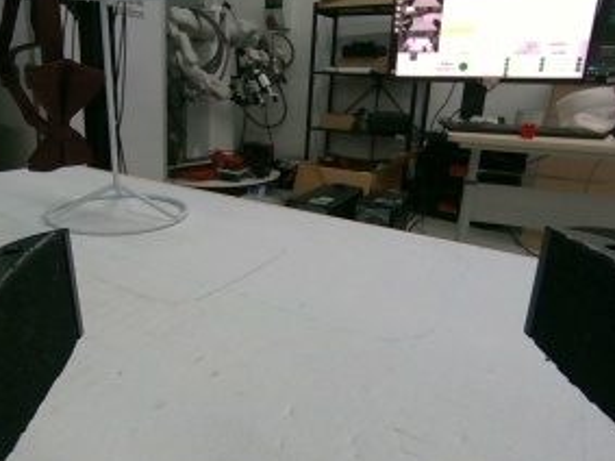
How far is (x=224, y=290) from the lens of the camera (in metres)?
0.309

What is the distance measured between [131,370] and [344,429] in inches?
4.00

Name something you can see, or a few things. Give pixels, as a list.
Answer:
- rack [111, 101]

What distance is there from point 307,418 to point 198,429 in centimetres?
4.5

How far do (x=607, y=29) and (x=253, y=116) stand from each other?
95.75 inches

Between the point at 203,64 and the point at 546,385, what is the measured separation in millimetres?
2940

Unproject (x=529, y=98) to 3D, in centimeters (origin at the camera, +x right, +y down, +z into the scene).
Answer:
(120.2, -72.3, 273.5)

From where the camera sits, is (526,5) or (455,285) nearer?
(455,285)

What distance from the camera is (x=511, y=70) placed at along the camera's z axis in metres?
1.621

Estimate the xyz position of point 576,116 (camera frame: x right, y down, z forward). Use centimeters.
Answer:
(84.8, -36.4, 160.1)

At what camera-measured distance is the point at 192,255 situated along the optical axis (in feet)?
1.193

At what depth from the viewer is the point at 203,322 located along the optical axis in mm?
266

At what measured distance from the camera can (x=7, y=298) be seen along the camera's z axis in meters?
0.065

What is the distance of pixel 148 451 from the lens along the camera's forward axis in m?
0.172

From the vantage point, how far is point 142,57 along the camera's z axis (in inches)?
89.70

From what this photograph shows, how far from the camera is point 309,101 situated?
331.6cm

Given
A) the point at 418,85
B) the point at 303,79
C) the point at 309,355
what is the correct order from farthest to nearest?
the point at 303,79, the point at 418,85, the point at 309,355

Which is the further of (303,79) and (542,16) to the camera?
(303,79)
